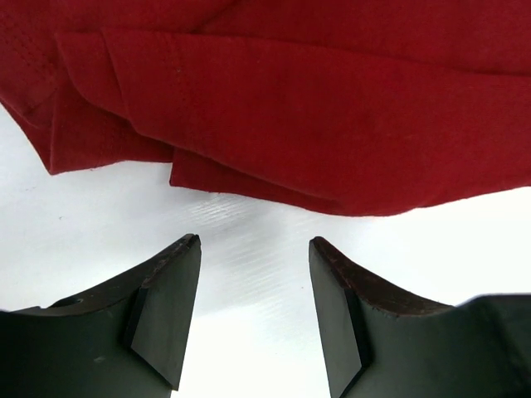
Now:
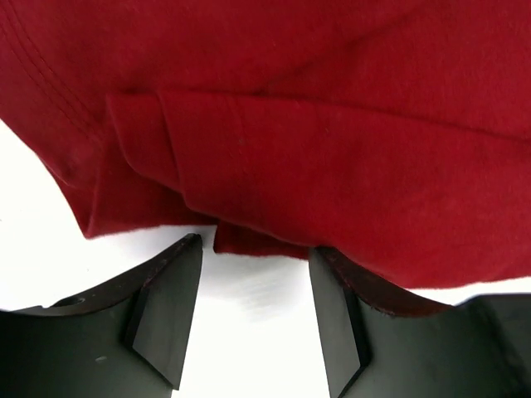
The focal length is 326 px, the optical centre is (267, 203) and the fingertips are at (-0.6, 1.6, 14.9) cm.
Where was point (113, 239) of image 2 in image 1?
[76, 173]
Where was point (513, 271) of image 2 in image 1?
[448, 194]
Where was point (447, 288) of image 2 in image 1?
[388, 215]
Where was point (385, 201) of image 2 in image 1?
[318, 126]
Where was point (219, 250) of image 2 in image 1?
[175, 184]
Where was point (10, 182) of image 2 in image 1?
out of view
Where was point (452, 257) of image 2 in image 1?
[390, 183]
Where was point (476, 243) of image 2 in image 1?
[409, 165]
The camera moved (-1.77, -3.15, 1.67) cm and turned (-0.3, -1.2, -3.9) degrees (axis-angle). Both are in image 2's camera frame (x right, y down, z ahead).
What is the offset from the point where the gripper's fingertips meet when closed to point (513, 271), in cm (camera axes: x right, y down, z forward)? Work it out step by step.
Match in image 1: (448, 194)
Lens distortion: small
Corrected for the turn = (448, 194) rotated by (0.3, 1.2, 3.9) degrees = (457, 205)
Parallax in y = 205 - 271 = -66 px
Pixels from centre = 205 - 203 = 2 px
Depth = (focal length · move down - pixels from centre · move ahead) / parallax = (326 · (-3.15) - 2 · 1.67) / (-66) = (-1026.9 - 3.34) / (-66) = -1030.24 / (-66) = 15.6 cm
Right of the camera ≈ 12.0 cm
Down from the camera ≈ 3.3 cm
Offset = (right, down, depth) - fingertips = (12.0, 3.3, 15.6) - (-0.6, 1.6, 14.9) = (12.6, 1.7, 0.7) cm
Would the fingertips close on that exact spot? no
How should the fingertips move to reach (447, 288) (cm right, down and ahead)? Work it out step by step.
Match in image 1: (388, 215)
Lens distortion: small
Corrected for the turn = (388, 215) rotated by (0.3, 1.2, 3.9) degrees = (395, 222)
Parallax in y = 222 - 288 = -66 px
Pixels from centre = 222 - 203 = 19 px
Depth = (focal length · move down - pixels from centre · move ahead) / parallax = (326 · (-3.15) - 19 · 1.67) / (-66) = (-1026.9 - 31.73) / (-66) = -1058.63 / (-66) = 16.0 cm
Right of the camera = (x - centre x) · depth / focal length = (447 - 267) · 16.0 / 326 = 8.8 cm
Down from the camera = (y - centre y) · depth / focal length = (288 - 203) · 16.0 / 326 = 4.2 cm
Offset = (right, down, depth) - fingertips = (8.8, 4.2, 16.0) - (-0.6, 1.6, 14.9) = (9.4, 2.6, 1.1) cm
Would the fingertips close on that exact spot? no
